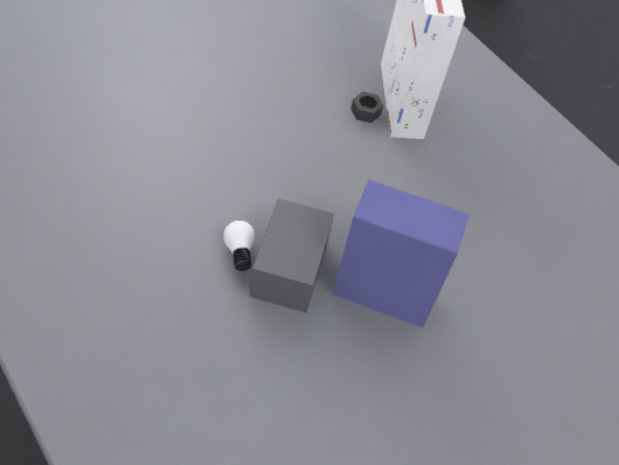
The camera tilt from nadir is 38 deg.
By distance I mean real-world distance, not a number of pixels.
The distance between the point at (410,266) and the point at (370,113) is 22.1 cm.
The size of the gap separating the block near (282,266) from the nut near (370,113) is 15.0 cm.
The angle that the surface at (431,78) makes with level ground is 90 deg.
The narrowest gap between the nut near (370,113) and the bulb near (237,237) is 17.5 cm.
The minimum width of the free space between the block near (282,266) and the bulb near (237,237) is 0.5 cm.
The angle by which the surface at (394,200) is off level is 0 deg.
